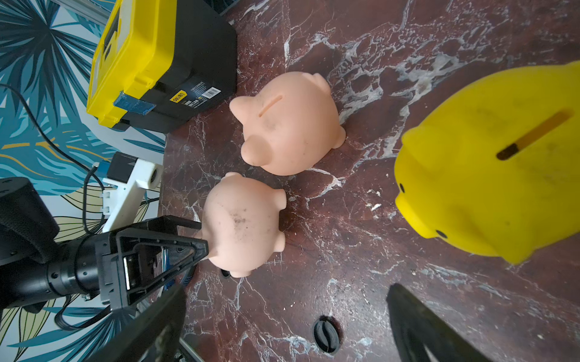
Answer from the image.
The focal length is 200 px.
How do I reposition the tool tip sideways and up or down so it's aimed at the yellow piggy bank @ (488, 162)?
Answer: You'd go 0.106 metres right and 0.047 metres up.
